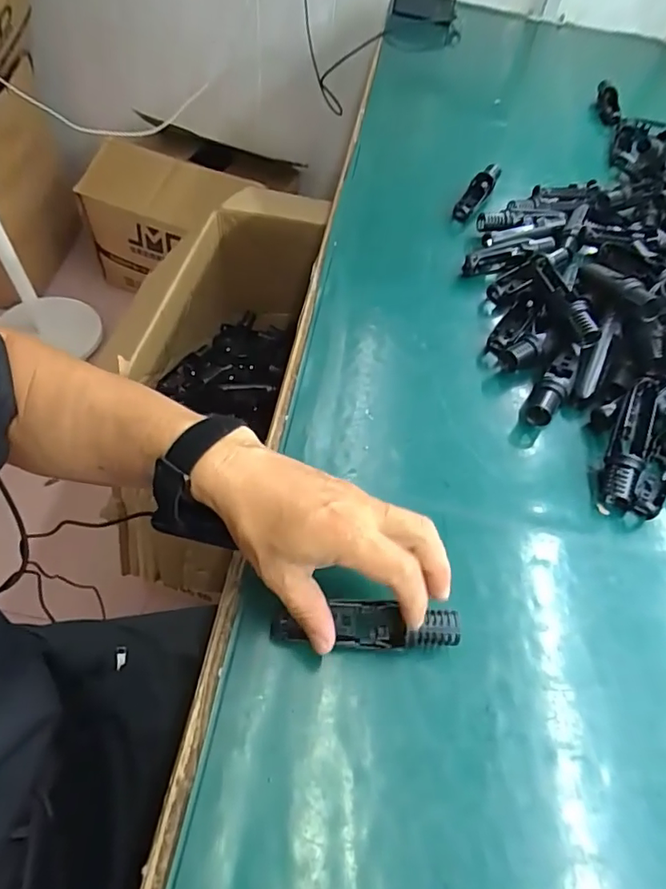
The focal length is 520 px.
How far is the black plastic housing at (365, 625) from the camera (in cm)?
35.9
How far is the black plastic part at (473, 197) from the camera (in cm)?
71.7
